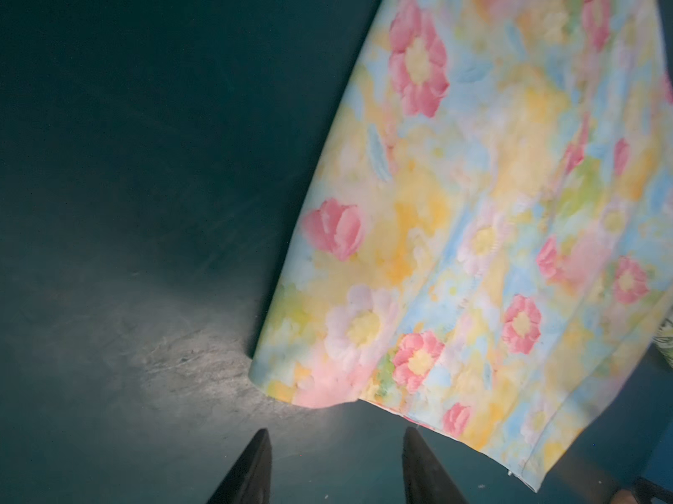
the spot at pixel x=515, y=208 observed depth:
203 millimeters
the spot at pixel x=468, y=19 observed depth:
167 millimeters
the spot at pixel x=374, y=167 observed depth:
157 millimeters
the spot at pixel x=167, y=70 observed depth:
128 millimeters
